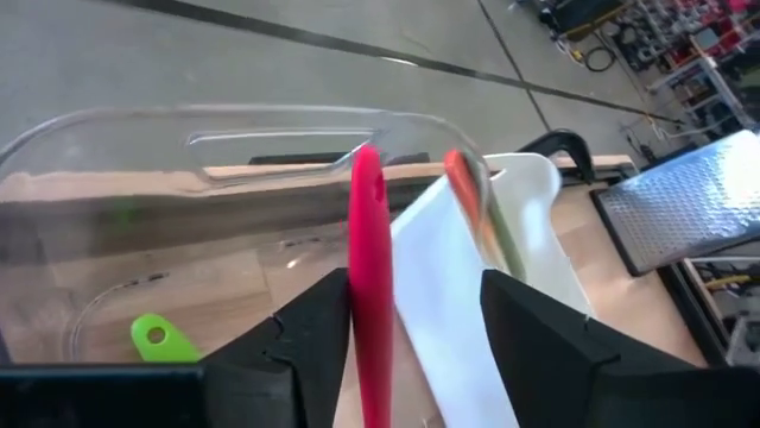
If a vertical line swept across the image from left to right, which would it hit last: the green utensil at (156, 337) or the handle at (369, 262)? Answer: The handle.
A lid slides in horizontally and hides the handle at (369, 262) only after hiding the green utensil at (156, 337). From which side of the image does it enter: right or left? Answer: Left.
